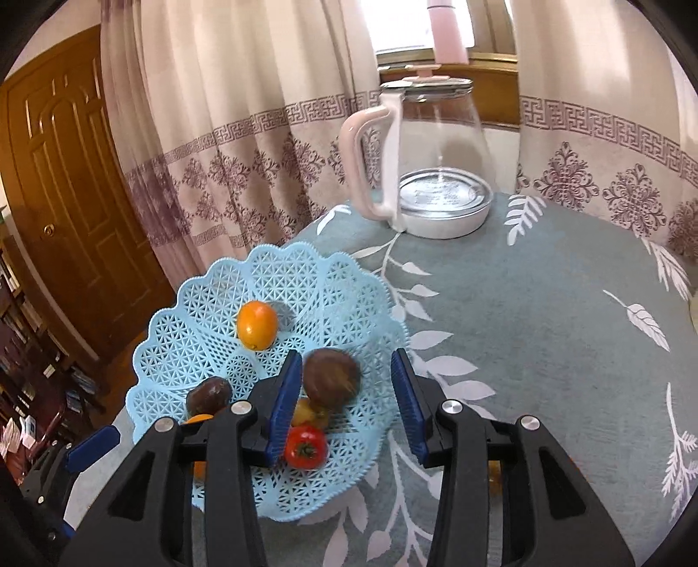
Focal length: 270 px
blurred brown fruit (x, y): (331, 378)
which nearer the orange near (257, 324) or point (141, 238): the orange near (257, 324)
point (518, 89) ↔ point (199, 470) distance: 56.3 centimeters
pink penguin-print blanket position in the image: not in this picture
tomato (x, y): (304, 447)
